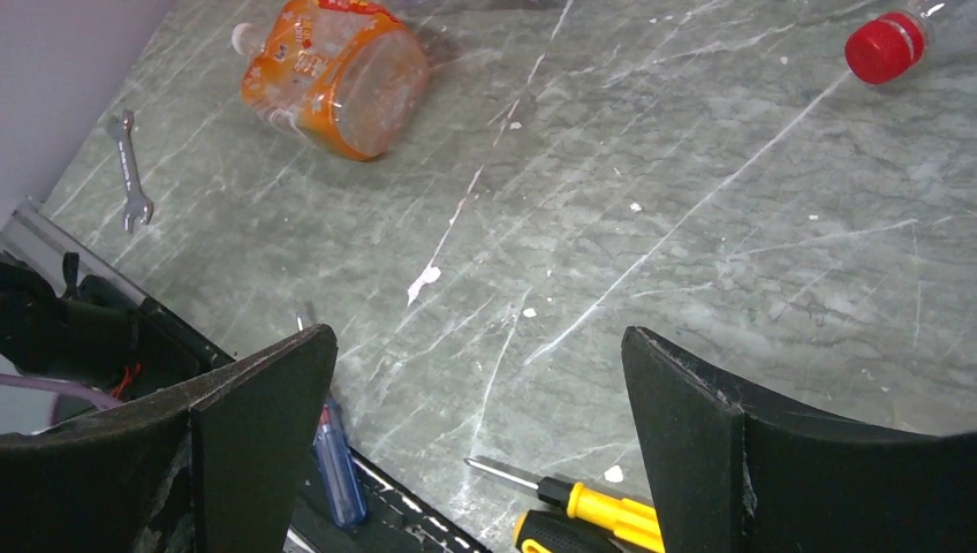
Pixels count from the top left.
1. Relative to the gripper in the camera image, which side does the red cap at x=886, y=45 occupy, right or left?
right
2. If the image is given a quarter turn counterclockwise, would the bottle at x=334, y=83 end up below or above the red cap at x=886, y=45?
below
